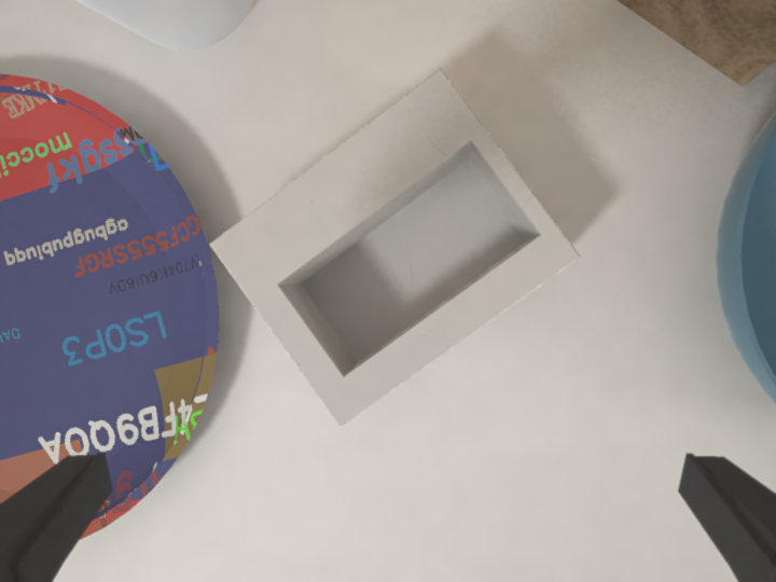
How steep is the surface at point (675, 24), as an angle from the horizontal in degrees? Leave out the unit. 78
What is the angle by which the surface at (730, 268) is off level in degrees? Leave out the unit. 88
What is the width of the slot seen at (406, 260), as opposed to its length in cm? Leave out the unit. 3
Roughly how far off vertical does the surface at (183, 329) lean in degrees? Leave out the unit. 68
